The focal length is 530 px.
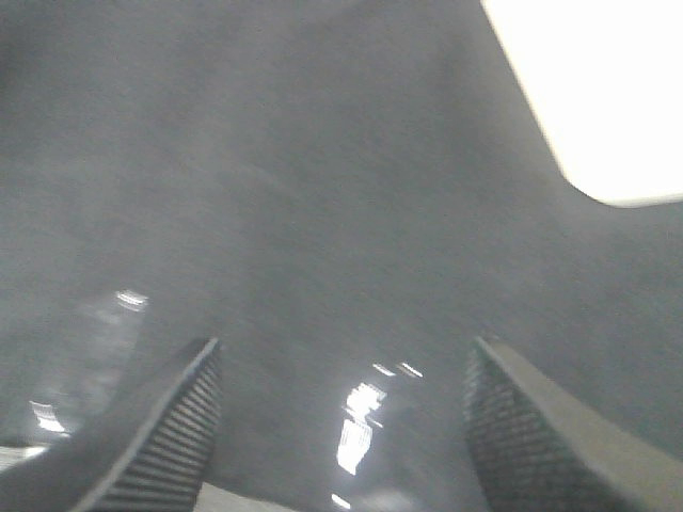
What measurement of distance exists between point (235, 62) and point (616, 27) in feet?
1.301

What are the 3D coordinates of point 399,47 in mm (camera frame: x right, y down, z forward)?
(61, -202, 570)

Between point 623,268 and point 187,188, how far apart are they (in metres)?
0.361

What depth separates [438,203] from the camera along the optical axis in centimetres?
44.2

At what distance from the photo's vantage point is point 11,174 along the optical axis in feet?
1.703

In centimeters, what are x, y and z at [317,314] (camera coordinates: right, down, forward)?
(-1.8, 5.7, 39.4)

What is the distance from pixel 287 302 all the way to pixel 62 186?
25.9 cm

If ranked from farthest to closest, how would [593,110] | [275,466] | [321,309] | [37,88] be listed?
[37,88] > [593,110] > [321,309] > [275,466]

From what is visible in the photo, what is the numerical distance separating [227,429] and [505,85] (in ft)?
1.291

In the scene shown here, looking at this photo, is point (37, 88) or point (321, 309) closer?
point (321, 309)

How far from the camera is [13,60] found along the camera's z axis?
2.081ft

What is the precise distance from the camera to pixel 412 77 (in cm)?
53.9

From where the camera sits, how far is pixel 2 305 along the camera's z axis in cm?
43.0

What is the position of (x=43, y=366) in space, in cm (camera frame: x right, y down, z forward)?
(-21.8, 9.4, 39.4)

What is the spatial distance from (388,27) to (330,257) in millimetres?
306

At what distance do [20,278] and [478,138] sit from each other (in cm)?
40.8

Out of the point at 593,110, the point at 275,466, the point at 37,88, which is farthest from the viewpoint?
the point at 37,88

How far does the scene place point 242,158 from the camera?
1.632 feet

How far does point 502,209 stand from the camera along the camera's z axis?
16.98 inches

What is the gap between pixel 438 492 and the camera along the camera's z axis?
317mm

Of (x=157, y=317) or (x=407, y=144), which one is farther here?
(x=407, y=144)

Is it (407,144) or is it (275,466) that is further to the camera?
(407,144)

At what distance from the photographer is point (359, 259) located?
0.418 meters
